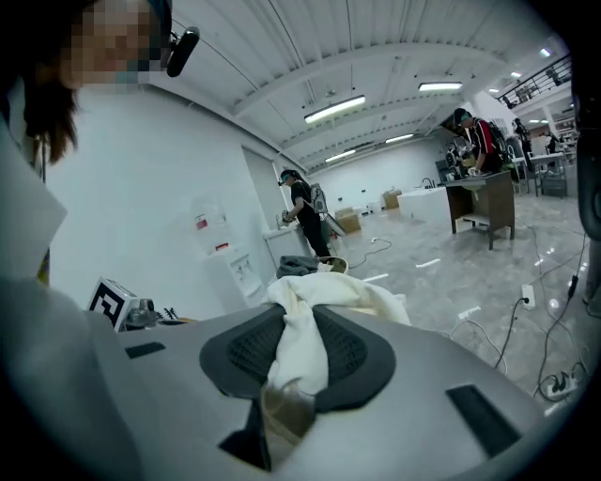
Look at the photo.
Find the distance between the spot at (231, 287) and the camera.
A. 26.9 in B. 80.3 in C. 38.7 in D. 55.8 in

C

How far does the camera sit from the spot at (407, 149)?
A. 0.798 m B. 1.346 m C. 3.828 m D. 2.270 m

C

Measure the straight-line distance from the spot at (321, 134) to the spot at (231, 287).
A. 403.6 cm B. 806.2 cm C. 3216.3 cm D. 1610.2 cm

A

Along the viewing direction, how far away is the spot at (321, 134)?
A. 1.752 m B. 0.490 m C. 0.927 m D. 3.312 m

D

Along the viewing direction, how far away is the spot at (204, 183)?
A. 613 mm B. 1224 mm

B

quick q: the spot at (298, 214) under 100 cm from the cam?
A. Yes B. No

B

